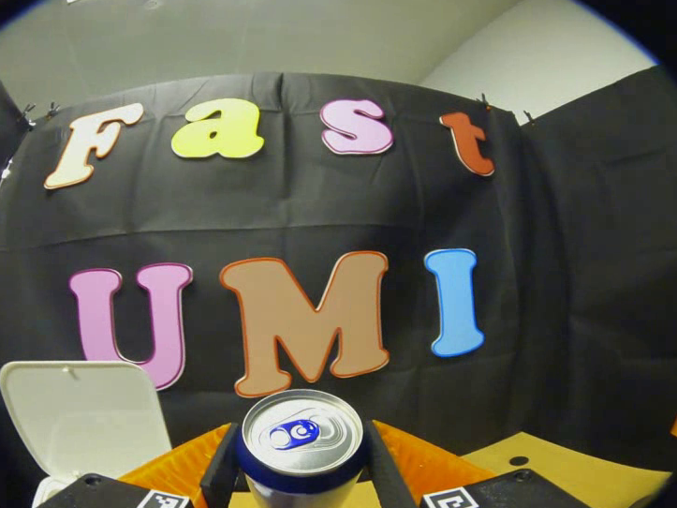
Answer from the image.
1. which is nearer, the spot at pixel (165, 458) or the spot at pixel (390, 256)
Reply in plain English.
The spot at pixel (165, 458) is closer.
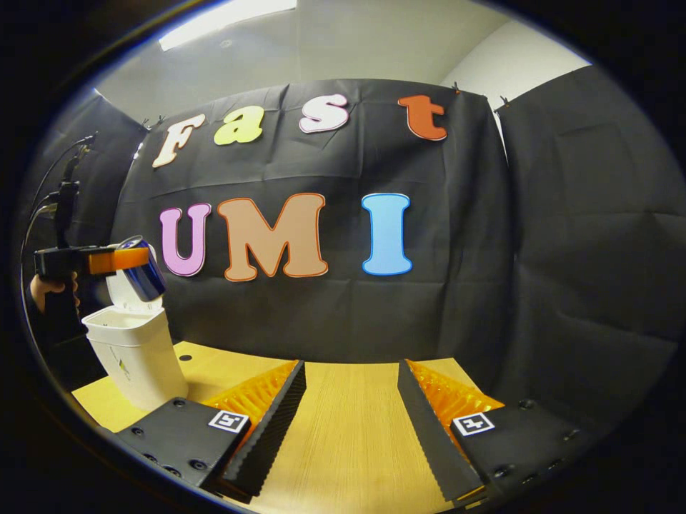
2. which is nearer, the spot at pixel (482, 330) or the spot at pixel (341, 442)
Reply in plain English.
The spot at pixel (341, 442) is closer.
